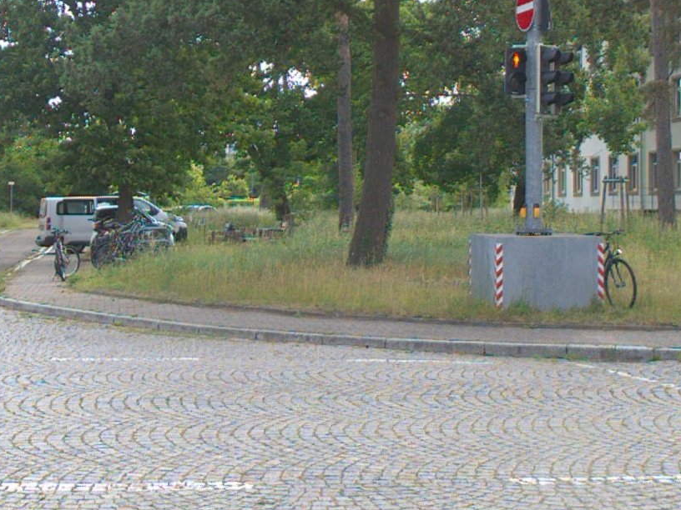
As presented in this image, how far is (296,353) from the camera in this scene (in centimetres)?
1442

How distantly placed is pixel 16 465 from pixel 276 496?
176 centimetres

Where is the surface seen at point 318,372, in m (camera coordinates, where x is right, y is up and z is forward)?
(-0.20, -1.01, 12.34)

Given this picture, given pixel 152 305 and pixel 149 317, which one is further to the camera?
pixel 152 305

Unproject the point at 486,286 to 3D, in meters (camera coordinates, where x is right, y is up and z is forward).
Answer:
(1.92, -0.39, 18.08)

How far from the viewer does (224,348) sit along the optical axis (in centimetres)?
1496

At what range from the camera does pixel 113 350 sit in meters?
14.2

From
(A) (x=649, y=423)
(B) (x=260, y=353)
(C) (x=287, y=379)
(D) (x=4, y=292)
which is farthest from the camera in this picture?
(D) (x=4, y=292)

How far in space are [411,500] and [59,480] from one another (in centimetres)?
197

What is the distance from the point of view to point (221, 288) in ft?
68.6

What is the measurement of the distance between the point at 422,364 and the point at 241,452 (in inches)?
199

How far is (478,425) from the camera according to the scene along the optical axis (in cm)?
954

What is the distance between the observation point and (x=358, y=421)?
9665mm

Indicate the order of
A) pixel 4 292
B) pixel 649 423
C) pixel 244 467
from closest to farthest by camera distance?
pixel 244 467 < pixel 649 423 < pixel 4 292

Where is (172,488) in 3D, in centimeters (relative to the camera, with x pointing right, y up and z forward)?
(-93, -123, 744)

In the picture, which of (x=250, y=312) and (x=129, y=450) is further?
(x=250, y=312)

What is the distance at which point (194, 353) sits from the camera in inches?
549

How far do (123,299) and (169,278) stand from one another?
1.05 m

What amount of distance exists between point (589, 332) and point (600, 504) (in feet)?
30.8

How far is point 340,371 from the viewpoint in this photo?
12.4 meters

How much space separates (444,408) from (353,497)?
10.1 ft

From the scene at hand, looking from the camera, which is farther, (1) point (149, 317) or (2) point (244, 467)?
(1) point (149, 317)

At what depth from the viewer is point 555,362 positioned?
554 inches
